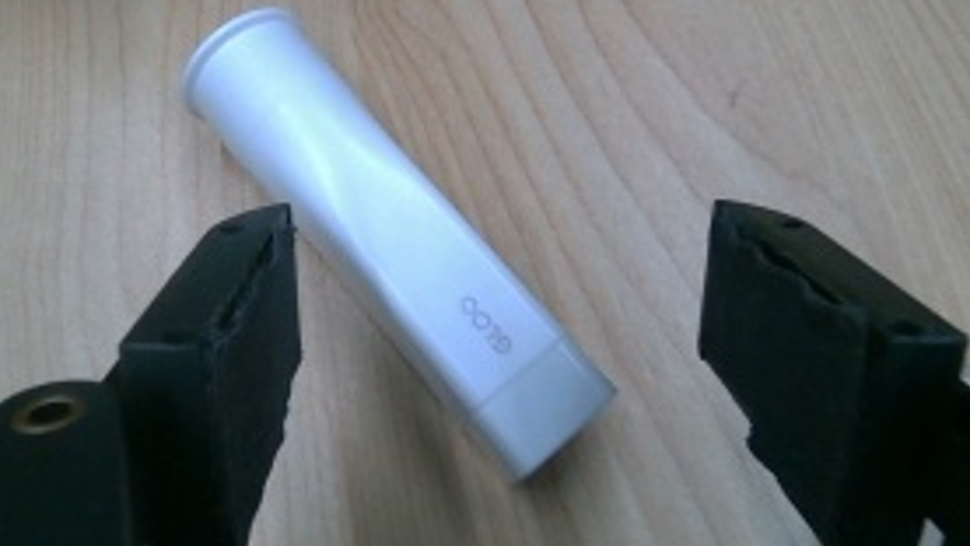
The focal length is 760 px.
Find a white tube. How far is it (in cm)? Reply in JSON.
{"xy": [386, 236], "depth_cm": 12.1}
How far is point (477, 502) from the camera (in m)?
0.124
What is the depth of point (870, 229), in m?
0.145
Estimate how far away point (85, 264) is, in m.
0.140
